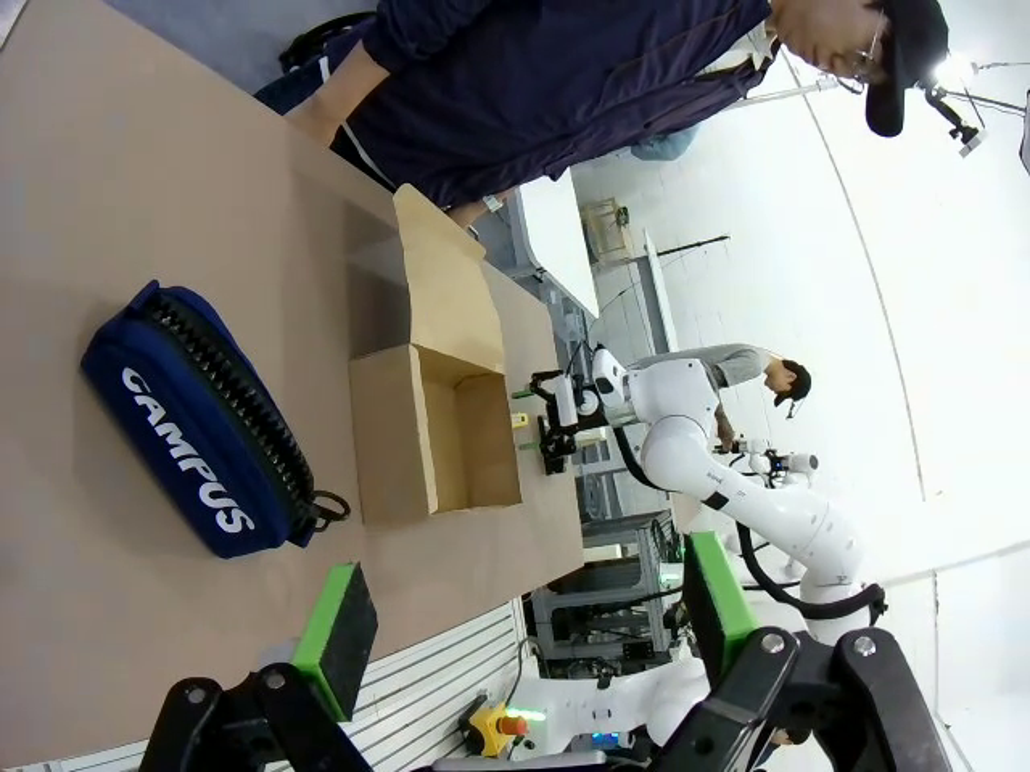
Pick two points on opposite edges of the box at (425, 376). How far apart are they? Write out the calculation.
Actual size ≈ 41.2 cm
Edges: (403, 187), (442, 511)
Size in pixels = √((442 − 403)² + (511 − 187)²) = 326 px
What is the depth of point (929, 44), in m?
0.537
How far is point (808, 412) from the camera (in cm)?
390.7
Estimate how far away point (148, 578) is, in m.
0.350
